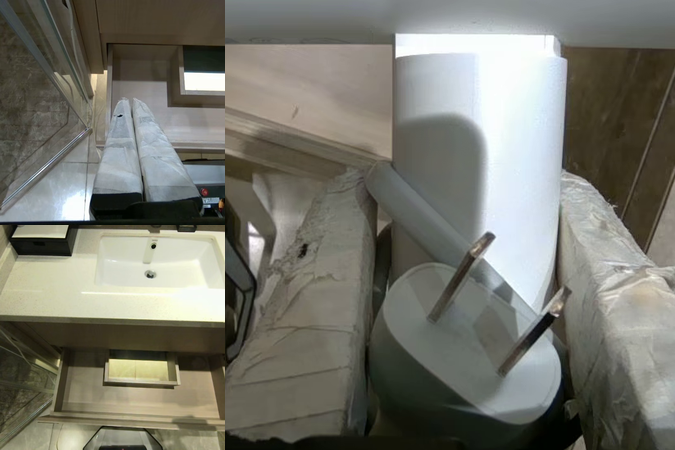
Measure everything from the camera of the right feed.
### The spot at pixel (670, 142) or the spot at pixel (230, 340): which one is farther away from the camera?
The spot at pixel (230, 340).

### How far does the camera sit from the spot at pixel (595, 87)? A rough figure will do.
755 mm.

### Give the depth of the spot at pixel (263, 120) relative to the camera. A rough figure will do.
708 mm.

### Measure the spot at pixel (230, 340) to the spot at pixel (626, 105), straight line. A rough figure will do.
686 mm.

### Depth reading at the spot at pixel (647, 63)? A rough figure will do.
661 mm.

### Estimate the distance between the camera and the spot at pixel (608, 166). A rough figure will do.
672 mm.

